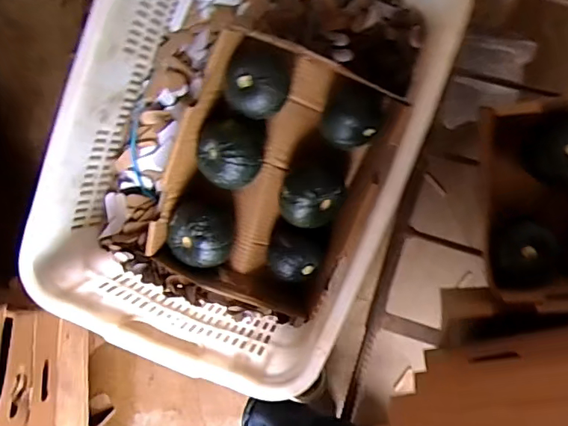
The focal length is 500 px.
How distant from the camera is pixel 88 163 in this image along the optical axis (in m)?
0.74

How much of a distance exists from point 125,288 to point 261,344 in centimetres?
22.3

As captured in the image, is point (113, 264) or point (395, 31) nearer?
point (395, 31)

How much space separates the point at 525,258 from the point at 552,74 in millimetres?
367

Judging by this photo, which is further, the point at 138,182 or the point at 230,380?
the point at 138,182

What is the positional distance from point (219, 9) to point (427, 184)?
1.445 feet

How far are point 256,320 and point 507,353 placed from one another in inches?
15.23

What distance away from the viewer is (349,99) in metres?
0.67

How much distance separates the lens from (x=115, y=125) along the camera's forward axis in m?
0.76

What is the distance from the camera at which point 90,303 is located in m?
0.68

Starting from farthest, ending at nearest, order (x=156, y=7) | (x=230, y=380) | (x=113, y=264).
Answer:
1. (x=113, y=264)
2. (x=156, y=7)
3. (x=230, y=380)

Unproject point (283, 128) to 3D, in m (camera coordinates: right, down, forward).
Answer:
(0.000, -0.117, 0.704)

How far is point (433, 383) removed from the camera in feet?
1.79

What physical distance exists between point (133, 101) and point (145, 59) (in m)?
0.06

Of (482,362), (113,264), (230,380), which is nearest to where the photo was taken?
(482,362)

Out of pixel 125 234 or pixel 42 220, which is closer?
pixel 42 220

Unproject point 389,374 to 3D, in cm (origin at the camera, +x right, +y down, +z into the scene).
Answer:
(20.0, 30.4, 93.8)

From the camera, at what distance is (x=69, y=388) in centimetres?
87.5

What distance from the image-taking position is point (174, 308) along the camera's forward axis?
2.576ft

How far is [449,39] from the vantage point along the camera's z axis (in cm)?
57.7

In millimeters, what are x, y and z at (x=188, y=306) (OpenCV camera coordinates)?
(-149, 148, 805)

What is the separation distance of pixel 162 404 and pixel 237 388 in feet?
1.32

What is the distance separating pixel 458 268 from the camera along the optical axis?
870 millimetres
